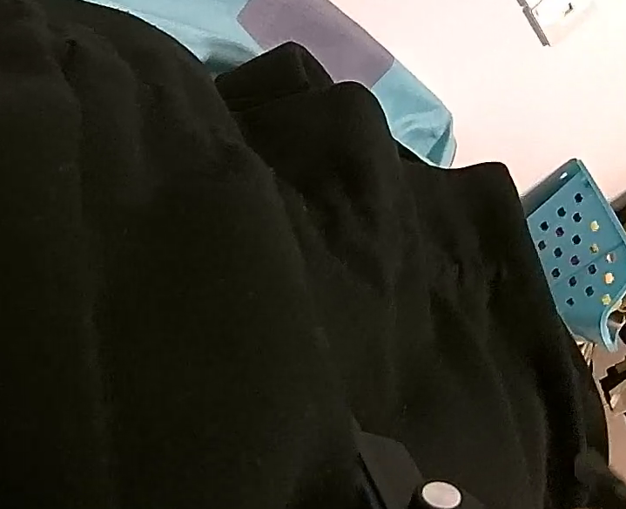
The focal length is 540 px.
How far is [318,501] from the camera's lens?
0.339ft

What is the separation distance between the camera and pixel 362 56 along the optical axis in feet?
1.508

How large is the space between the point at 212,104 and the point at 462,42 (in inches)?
16.35

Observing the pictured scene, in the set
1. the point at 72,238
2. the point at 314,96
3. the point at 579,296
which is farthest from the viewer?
the point at 579,296

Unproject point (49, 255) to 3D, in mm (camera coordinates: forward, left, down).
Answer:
(84, 45, 0)

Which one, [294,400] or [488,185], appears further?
[488,185]

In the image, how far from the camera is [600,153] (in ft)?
2.757

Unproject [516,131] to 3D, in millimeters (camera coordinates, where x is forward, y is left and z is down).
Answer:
(688, -286, -162)

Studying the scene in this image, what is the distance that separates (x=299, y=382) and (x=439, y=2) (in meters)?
0.439

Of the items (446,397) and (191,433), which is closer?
(191,433)

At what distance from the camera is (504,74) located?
573 millimetres

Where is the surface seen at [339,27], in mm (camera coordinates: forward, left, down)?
(425, -31, -188)

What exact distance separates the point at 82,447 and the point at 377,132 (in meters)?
0.190

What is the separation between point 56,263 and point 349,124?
0.517ft

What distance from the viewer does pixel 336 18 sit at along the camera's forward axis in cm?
41.7

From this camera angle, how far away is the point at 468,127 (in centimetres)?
64.2

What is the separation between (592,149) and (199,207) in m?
0.870

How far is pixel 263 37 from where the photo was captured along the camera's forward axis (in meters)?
0.389

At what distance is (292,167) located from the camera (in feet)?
0.659

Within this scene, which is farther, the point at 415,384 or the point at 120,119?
the point at 415,384

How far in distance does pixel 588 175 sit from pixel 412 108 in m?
0.446

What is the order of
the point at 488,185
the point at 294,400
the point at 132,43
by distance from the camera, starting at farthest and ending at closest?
1. the point at 488,185
2. the point at 132,43
3. the point at 294,400

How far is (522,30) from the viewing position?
51.6 centimetres
